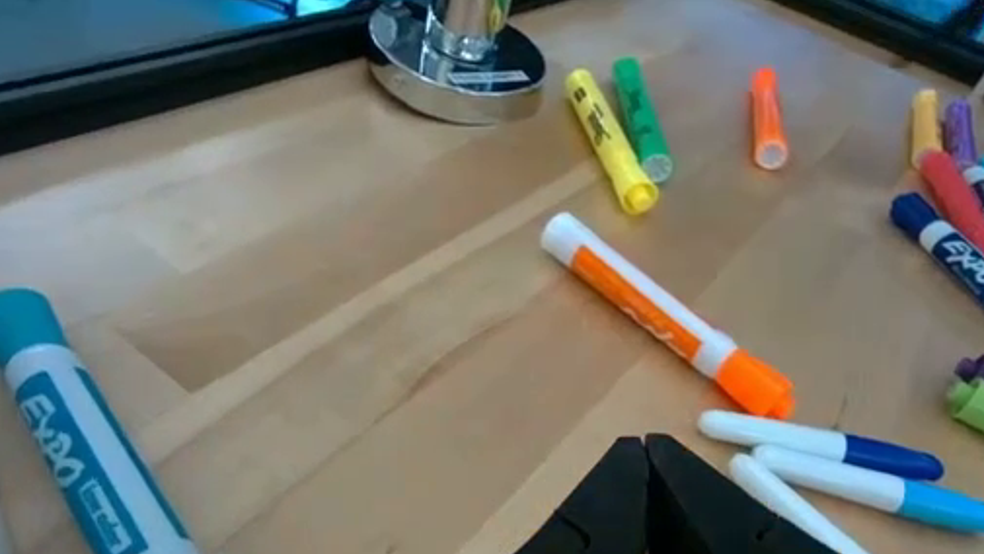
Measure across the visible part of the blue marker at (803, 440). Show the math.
Real size ≈ 9.2 cm
Opposite edges: (701, 421), (942, 468)
Apparent size = sqrt((942 - 701)^2 + (468 - 421)^2) = 246 px
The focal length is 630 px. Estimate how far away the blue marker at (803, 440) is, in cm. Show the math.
Depth = focal length * real size / apparent size = 630 * 9.2 / 246 = 23.6 cm
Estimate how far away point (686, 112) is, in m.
0.430
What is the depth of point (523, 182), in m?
0.325
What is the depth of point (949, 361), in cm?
30.0
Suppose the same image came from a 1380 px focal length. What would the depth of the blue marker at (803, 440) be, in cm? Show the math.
Depth = focal length * real size / apparent size = 1380 * 9.2 / 246 = 51.6 cm
